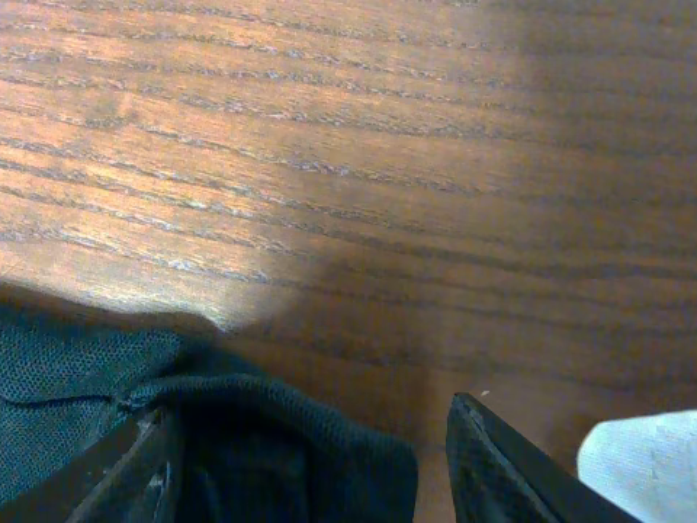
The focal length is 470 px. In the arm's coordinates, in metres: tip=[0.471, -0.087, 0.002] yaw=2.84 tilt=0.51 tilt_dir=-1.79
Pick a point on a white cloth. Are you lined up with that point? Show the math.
White cloth: at (677, 478)
Going straight down, the gripper lands at: (313, 427)
Error right in the image ≈ 0.069 m
Error up in the image ≈ -0.007 m
Image right, in the arm's axes = (cos(yaw), sin(yaw)) = (cos(2.84), sin(2.84)) = (-0.955, 0.297)
Image up, in the arm's axes = (-sin(yaw), cos(yaw)) = (-0.297, -0.955)
Move = error right × image right + error up × image up = 0.069 × (-0.955, 0.297) + (-0.007) × (-0.297, -0.955) = (-0.064, 0.027) m
Goal = tip + move = (0.471, -0.087) + (-0.064, 0.027) = (0.407, -0.060) m
Distance to move = √((-0.064)² + 0.027²) = 0.069 m
Lined up (within 0.02 m)? 0.069 ≥ 0.02, so no
